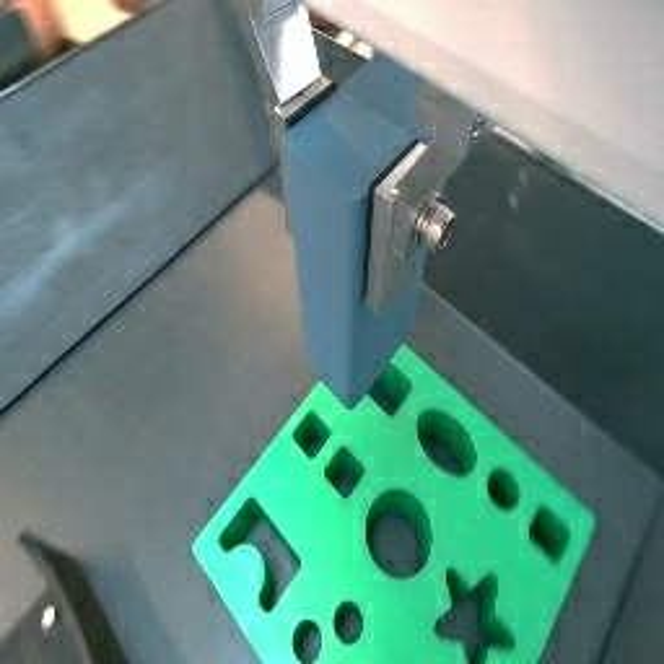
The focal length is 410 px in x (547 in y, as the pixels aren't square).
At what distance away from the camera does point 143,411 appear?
0.43 metres

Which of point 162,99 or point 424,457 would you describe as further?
point 162,99

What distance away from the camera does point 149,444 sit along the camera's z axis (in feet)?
1.35

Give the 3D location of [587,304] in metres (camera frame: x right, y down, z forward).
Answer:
(0.230, -0.018, 0.350)

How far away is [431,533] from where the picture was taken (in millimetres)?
316

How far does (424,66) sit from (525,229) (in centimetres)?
32.8

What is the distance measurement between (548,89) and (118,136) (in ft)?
1.71

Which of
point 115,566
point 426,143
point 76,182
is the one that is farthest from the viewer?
point 76,182

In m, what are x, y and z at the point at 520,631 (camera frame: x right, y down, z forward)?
(0.138, 0.159, 0.284)

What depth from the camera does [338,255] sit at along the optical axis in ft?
0.42

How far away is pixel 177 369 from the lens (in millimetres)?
449

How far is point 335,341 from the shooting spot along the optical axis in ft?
0.53

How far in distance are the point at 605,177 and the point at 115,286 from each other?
1.695ft

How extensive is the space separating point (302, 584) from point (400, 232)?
25.6cm

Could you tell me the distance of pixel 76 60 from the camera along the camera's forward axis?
1.478ft

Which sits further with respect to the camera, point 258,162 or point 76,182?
point 258,162

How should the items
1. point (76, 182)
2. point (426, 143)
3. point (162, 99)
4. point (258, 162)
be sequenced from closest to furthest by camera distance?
point (426, 143) → point (76, 182) → point (162, 99) → point (258, 162)

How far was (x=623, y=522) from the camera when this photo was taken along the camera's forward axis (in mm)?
357

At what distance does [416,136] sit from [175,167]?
468 millimetres

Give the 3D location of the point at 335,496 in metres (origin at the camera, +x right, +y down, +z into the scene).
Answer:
(0.009, 0.102, 0.332)

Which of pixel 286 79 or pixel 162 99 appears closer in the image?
pixel 286 79

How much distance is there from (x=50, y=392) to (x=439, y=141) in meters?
0.48

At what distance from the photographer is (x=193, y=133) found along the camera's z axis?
1.719 ft
